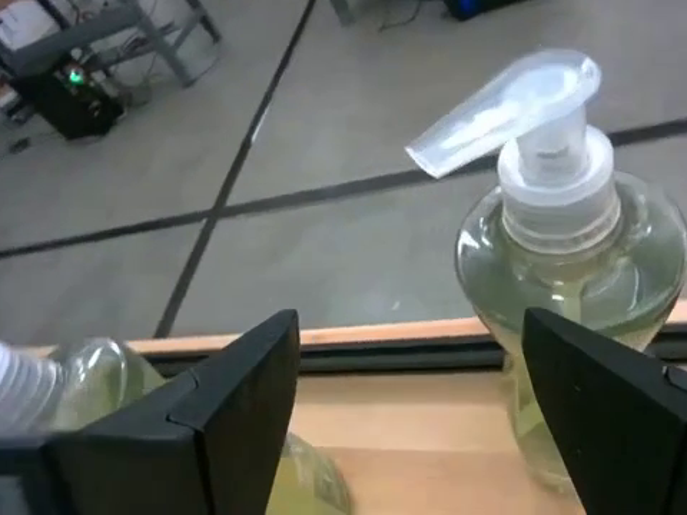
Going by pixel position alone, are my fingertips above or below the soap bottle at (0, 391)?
The fingertips appear above the soap bottle at (0, 391) in the picture.
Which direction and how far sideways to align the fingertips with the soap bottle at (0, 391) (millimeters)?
Estimate: 124 mm to the left.
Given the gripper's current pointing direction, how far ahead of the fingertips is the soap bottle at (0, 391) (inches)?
The soap bottle at (0, 391): 0.7 in.
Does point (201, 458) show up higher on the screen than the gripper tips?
No.
